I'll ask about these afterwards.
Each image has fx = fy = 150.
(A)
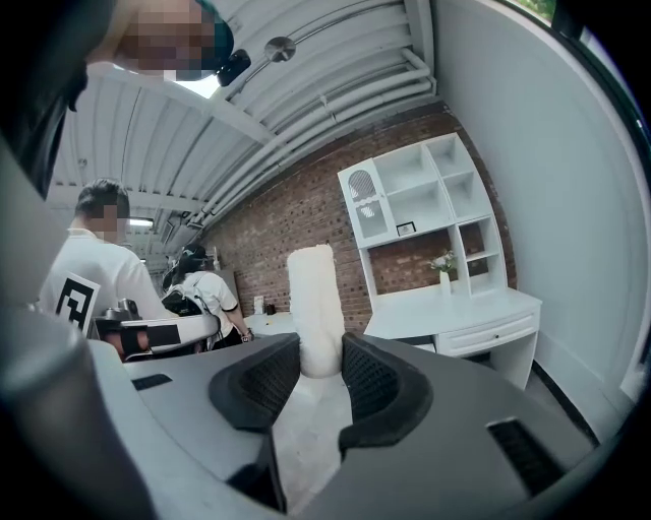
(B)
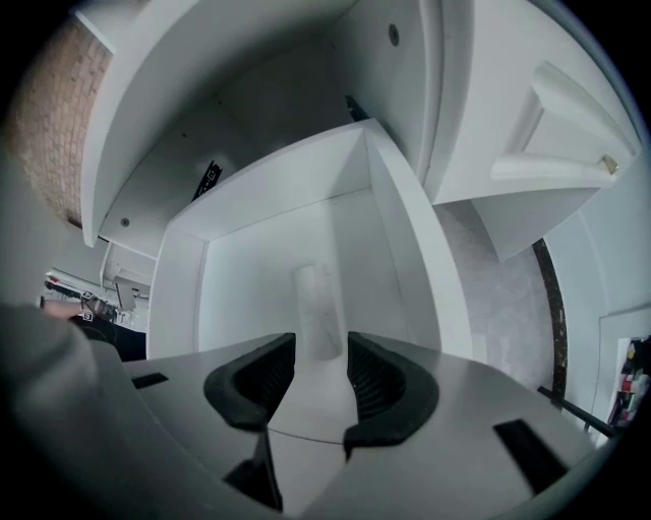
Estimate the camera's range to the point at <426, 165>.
0.09 metres.
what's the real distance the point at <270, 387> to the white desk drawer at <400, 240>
0.12 metres.
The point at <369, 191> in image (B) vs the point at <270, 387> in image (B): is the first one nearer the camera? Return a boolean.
False
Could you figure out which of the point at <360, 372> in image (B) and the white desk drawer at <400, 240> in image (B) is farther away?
The white desk drawer at <400, 240> in image (B).
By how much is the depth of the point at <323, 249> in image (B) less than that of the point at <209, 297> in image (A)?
0.66 metres.
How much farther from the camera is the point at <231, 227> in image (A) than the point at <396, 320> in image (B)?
2.28 metres.
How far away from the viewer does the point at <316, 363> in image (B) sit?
0.13 metres.
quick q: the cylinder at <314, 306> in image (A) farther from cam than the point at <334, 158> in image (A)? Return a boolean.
False
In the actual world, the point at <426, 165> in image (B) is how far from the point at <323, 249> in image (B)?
0.12 metres.
